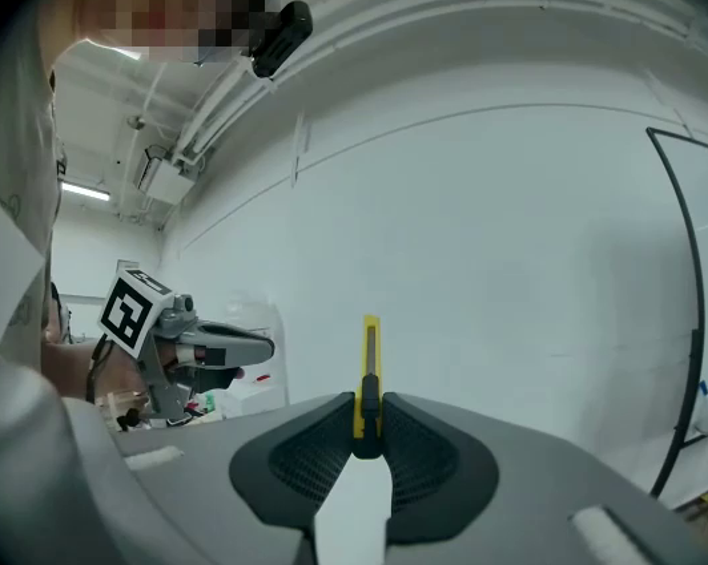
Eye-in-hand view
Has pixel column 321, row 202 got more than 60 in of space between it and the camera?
no
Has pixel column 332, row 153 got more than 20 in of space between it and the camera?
yes
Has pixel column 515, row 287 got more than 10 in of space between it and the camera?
yes
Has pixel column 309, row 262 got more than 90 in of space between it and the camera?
no
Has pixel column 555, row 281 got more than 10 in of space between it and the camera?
yes
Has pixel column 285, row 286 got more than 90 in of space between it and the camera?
no
